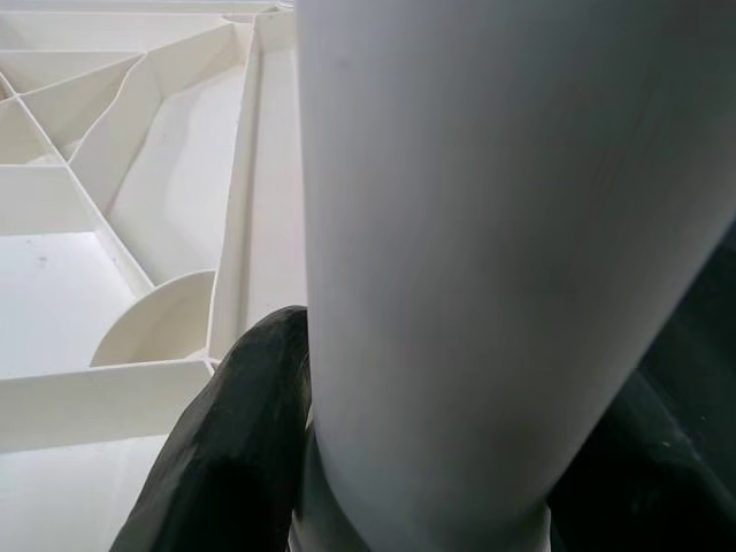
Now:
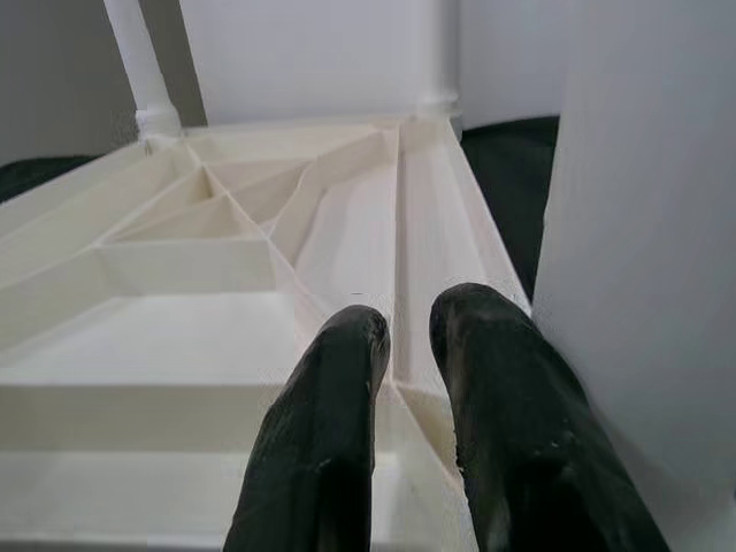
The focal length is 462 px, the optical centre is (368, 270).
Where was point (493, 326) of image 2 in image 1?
on the gripper
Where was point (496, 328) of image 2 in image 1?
on the gripper
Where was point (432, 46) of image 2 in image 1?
out of view
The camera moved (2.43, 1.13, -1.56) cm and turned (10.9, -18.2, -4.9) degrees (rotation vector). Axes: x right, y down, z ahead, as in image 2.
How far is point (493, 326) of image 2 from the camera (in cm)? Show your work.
In image 1: it moves with the camera, so can't triangulate
Estimated depth: about 7.6 cm
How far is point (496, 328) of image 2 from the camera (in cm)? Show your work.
In image 1: it moves with the camera, so can't triangulate
Estimated depth: about 7.6 cm
